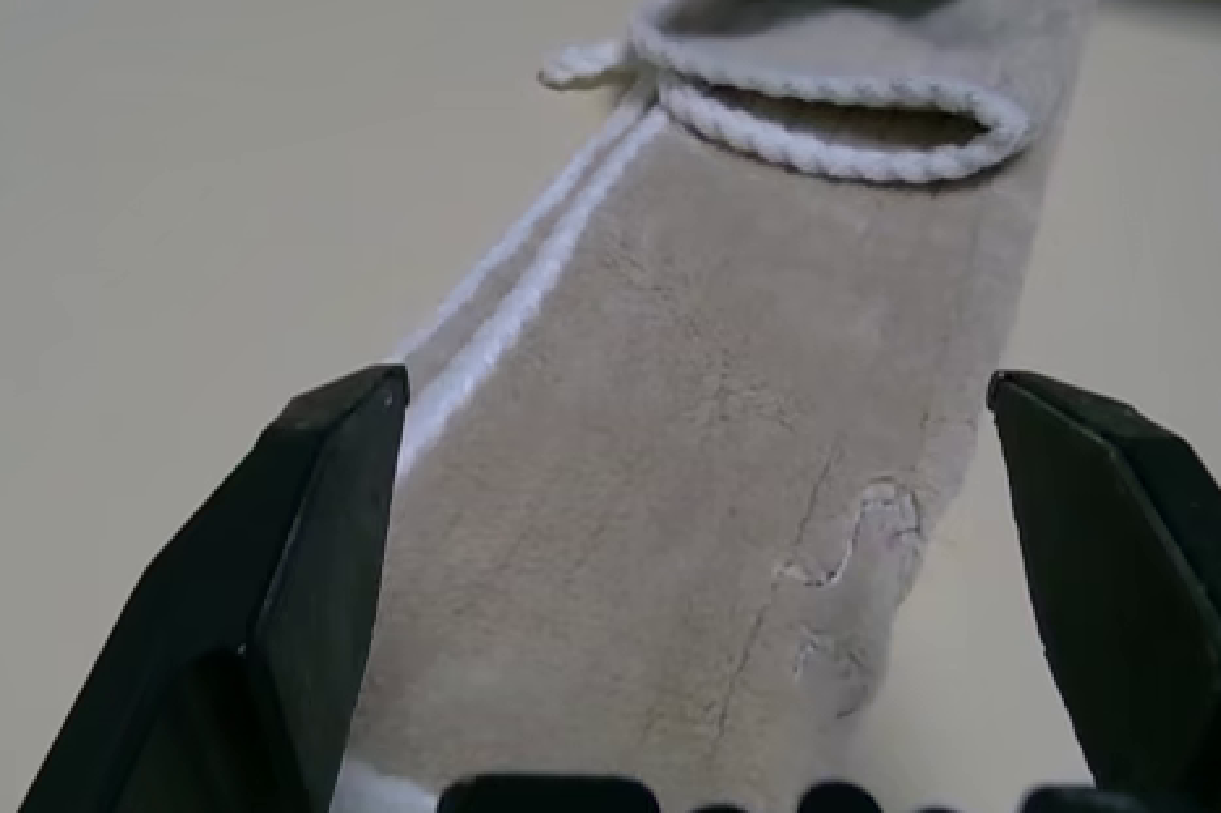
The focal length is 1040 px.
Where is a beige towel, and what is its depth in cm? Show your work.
Pixel: (696, 406)
Edges: (431, 329), (961, 472)
Apparent size = sqrt((961 - 431)^2 + (472 - 329)^2) = 549 px
Actual size ≈ 13.5 cm
Depth = focal length * actual size / apparent size = 1040 * 13.5 / 549 = 25.6 cm
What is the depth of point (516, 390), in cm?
25.4
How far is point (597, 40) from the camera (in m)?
0.39
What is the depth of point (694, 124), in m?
0.33
